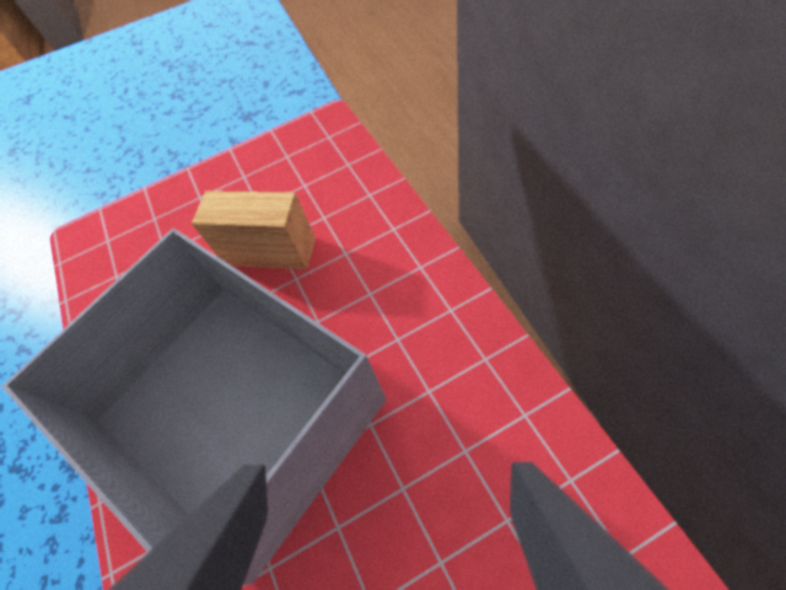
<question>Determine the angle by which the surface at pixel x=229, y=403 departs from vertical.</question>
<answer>90°</answer>
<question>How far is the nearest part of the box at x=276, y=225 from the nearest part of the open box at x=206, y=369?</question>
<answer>2 cm</answer>
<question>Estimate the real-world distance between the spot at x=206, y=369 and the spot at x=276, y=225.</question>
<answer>12 cm</answer>
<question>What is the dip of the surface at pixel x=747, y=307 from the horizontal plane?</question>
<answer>90°</answer>
